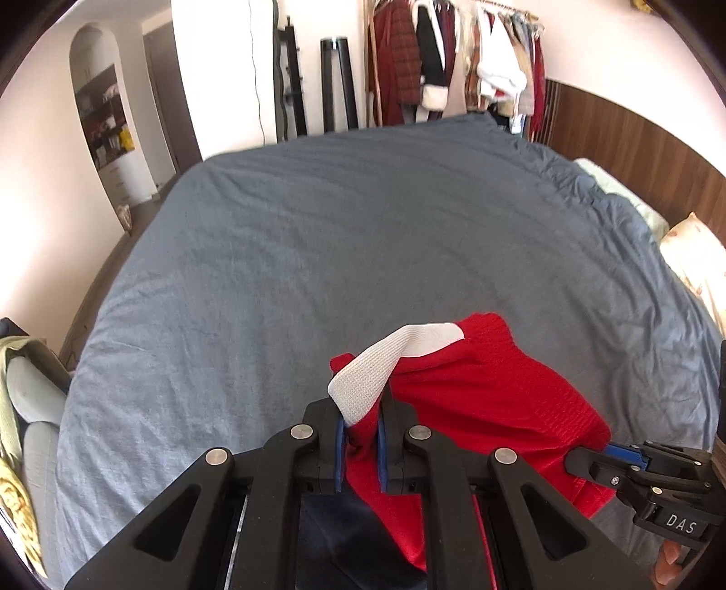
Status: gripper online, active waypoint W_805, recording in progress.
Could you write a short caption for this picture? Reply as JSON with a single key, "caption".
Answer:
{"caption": "A black gripper holds up a garment over a bed in a bedroom"}
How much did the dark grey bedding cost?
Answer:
Can't tell from the photo.
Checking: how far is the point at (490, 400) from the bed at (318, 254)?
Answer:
42.4 cm
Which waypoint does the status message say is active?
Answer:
The active waypoint is W_805.
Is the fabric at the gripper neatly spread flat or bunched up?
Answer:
Bunched up.
